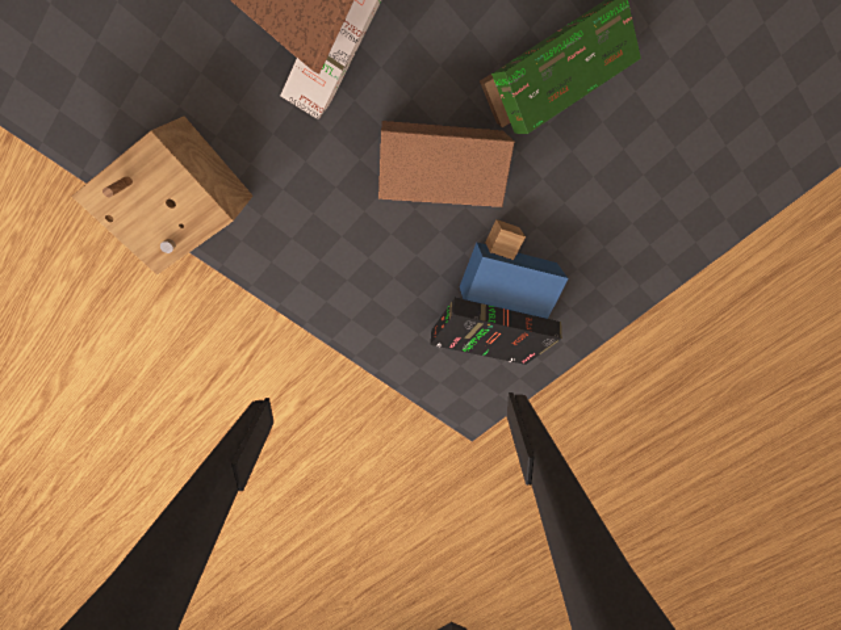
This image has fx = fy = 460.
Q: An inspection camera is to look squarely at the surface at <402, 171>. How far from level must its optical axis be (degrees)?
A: 90°.
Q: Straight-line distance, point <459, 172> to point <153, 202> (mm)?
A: 275mm.
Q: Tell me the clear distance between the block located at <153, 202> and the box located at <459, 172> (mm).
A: 132mm.
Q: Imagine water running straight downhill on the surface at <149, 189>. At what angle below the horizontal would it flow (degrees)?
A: 0°.
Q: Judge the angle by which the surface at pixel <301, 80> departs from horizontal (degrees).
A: 0°.
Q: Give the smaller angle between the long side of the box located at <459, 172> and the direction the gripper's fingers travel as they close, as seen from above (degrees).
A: 6°.
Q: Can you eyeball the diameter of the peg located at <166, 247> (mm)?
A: 11mm.
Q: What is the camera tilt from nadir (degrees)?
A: 32°.
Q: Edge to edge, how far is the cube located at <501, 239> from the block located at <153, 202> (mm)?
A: 256mm.
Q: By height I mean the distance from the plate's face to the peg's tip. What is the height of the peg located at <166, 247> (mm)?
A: 7mm.
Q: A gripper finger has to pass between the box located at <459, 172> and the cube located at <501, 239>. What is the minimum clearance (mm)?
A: 32mm.
